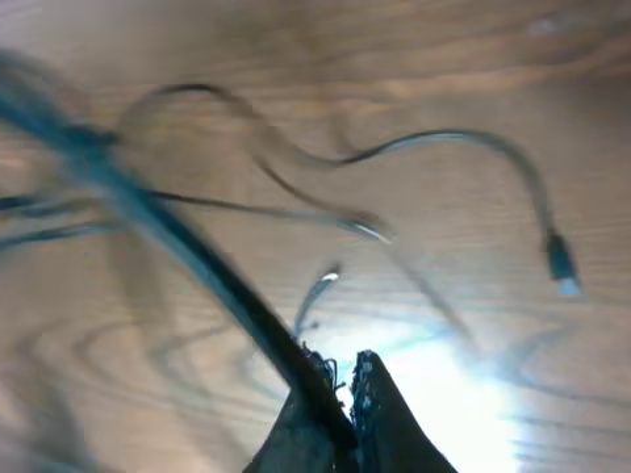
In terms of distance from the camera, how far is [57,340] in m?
0.497

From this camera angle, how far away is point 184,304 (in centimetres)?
42.8

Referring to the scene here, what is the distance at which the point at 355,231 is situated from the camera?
14.16 inches

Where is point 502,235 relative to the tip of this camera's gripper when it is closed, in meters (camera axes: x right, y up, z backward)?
(0.137, 0.035, -0.219)

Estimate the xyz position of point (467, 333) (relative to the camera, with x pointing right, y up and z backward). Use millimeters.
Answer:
(117, -74, -322)

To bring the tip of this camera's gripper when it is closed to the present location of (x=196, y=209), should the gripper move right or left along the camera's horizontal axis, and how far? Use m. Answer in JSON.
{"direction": "left", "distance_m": 0.120}

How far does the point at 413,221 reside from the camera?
34.1 centimetres

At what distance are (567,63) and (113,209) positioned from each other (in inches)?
17.46

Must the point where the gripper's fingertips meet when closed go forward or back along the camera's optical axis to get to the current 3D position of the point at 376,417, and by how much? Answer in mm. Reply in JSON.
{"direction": "back", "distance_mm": 30}

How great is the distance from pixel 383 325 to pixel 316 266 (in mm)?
76

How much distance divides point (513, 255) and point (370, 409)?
0.280 meters

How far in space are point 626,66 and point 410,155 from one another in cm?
16.0

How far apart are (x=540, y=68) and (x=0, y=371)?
2.175 ft

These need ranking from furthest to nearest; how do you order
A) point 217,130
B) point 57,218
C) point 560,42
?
point 57,218 → point 217,130 → point 560,42

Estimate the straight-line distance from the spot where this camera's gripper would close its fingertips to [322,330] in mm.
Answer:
279

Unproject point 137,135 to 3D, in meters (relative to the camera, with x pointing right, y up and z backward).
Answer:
(-0.187, 0.106, -0.456)

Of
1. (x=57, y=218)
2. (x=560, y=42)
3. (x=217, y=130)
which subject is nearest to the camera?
(x=560, y=42)

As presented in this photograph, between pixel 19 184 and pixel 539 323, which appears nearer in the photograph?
pixel 539 323

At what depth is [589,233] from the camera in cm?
29.2

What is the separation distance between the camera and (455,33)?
33.1 cm

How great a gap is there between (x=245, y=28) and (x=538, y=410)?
411 mm

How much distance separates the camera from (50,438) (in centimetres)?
49.9

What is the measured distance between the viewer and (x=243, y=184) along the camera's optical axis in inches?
15.89

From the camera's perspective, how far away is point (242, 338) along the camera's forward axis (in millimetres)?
401

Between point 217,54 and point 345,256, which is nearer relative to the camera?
point 345,256

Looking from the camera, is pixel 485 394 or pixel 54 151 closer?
pixel 485 394

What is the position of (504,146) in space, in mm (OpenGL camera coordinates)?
(143, 68, -315)
